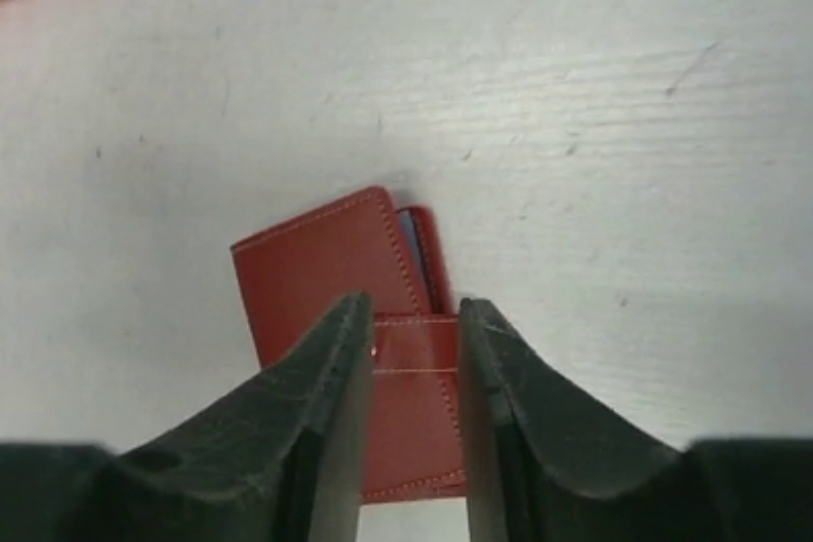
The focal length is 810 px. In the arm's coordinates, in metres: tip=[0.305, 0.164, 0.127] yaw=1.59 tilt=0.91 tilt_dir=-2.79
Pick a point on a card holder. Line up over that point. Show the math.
Card holder: at (376, 247)
Spot straight below the gripper: (570, 260)
Offset right in the image: about -0.064 m
Offset up in the image: about 0.003 m
Image right, in the arm's axes = (cos(yaw), sin(yaw)) = (cos(1.59), sin(1.59)) = (-0.019, 1.000)
Image up, in the arm's axes = (-sin(yaw), cos(yaw)) = (-1.000, -0.019)
Move = offset right * image right + offset up * image up = -0.064 * (-0.019, 1.000) + 0.003 * (-1.000, -0.019) = (-0.002, -0.064) m
Goal = tip + move = (0.305, 0.164) + (-0.002, -0.064) = (0.303, 0.100) m
Length of the move = sqrt((-0.002)^2 + (-0.064)^2) = 0.064 m
Lined up already (within 0.02 m)? 0.064 >= 0.02, so no
